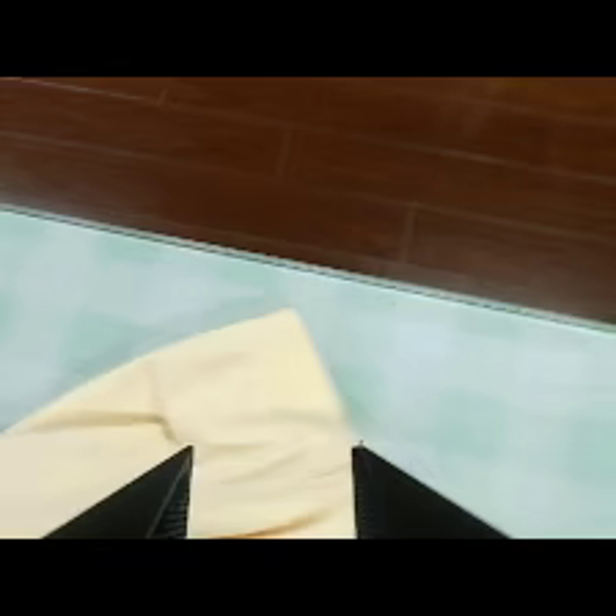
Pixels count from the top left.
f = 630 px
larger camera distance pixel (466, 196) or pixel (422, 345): pixel (466, 196)
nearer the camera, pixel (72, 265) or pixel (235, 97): pixel (72, 265)
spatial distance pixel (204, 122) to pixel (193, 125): 0.021 m
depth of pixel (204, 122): 1.180 m
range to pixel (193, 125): 1.179 m
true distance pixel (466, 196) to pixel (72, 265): 0.915 m
